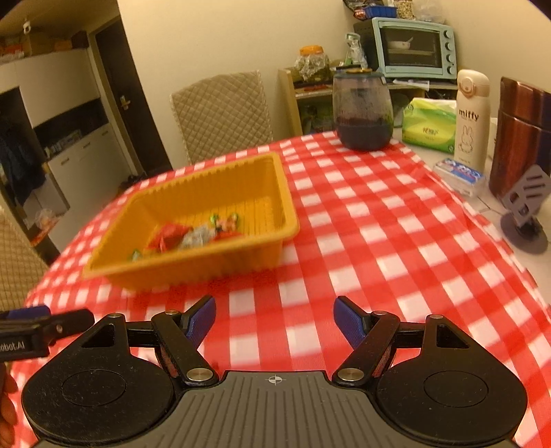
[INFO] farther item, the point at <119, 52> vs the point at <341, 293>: point at <119, 52>
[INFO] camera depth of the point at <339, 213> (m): 0.347
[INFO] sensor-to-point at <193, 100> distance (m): 1.016
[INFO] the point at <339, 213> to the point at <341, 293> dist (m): 0.133
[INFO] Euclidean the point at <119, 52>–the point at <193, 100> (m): 2.405
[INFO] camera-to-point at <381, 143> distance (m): 0.468
